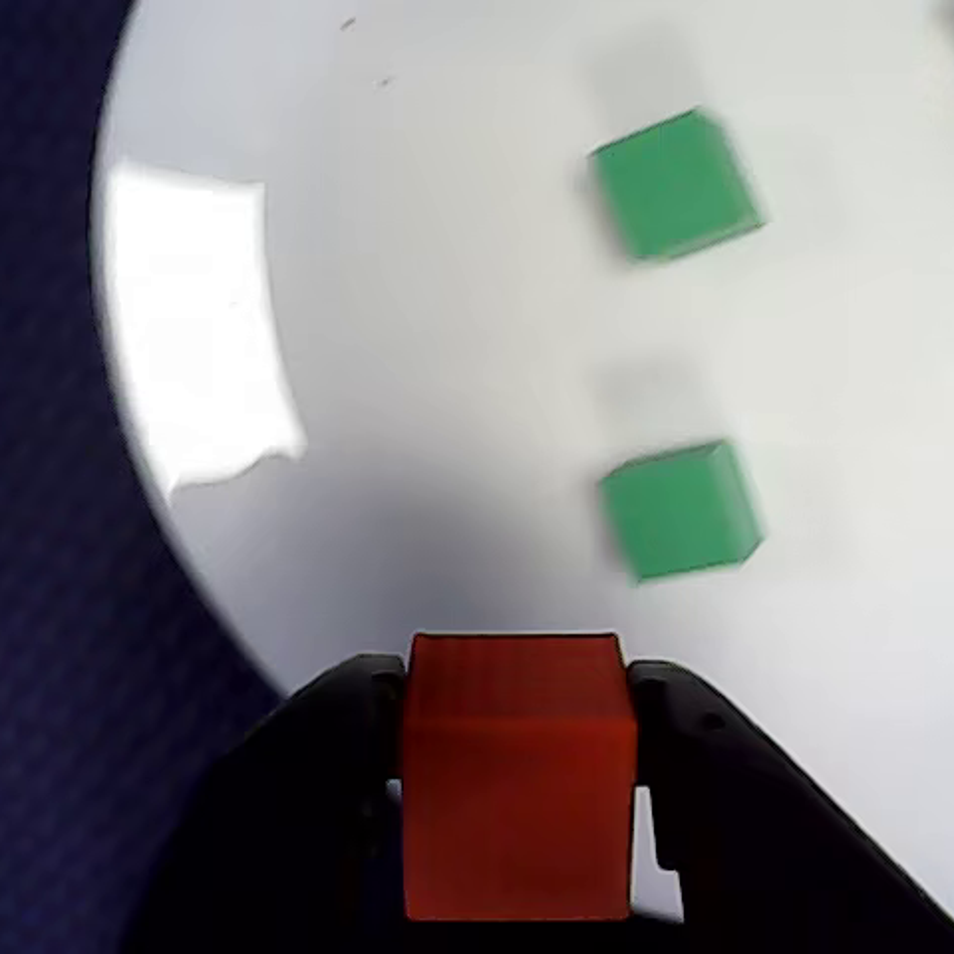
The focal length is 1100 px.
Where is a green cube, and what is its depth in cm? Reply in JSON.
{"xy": [678, 511], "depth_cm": 20.1}
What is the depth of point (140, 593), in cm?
24.0
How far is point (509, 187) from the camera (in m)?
0.226
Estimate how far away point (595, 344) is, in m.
0.224
